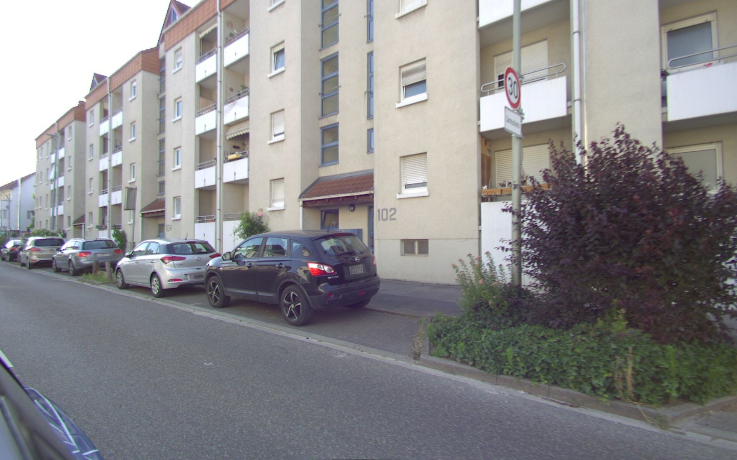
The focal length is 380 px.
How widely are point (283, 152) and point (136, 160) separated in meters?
15.6

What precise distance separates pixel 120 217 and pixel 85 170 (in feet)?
36.3

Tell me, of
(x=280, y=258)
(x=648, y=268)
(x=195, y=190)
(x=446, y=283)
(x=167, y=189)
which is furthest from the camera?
(x=167, y=189)

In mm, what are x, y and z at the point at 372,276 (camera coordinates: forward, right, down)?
(6855, 170, 842)

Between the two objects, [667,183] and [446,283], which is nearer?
[667,183]

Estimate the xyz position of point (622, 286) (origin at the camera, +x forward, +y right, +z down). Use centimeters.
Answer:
(412, 280, 61)

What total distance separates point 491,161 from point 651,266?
7.59m

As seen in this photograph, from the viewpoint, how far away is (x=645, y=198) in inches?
162

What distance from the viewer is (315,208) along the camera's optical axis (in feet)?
50.3

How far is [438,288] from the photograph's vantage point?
33.1 ft

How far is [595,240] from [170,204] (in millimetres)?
22353

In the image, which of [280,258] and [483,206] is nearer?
[280,258]

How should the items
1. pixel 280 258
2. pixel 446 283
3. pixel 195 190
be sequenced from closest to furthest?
pixel 280 258, pixel 446 283, pixel 195 190

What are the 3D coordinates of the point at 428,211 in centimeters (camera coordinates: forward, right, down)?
(1104, 189, -47)

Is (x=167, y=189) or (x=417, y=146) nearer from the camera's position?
(x=417, y=146)

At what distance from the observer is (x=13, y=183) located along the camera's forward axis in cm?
7660

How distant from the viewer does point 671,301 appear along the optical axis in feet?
12.3

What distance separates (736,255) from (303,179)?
12760 millimetres

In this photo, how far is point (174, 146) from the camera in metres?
21.9

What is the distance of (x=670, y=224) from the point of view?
12.7ft

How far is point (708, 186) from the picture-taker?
154 inches

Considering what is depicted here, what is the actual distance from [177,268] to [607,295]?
9145mm

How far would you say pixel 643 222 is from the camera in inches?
152
